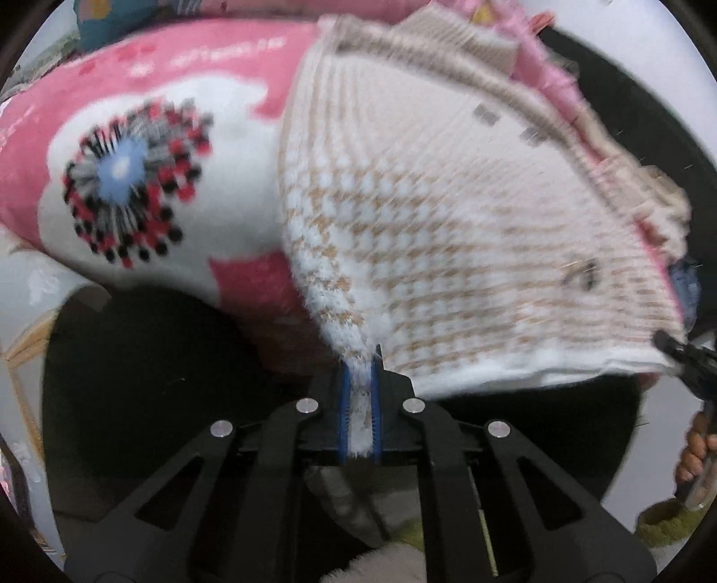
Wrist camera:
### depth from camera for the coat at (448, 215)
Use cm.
16.2 centimetres

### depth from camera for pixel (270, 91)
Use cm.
17.4 centimetres

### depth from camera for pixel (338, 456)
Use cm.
6.5 centimetres

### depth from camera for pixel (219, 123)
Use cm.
14.7 centimetres

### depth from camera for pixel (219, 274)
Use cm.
16.5 centimetres

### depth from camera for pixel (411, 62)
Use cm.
23.5 centimetres

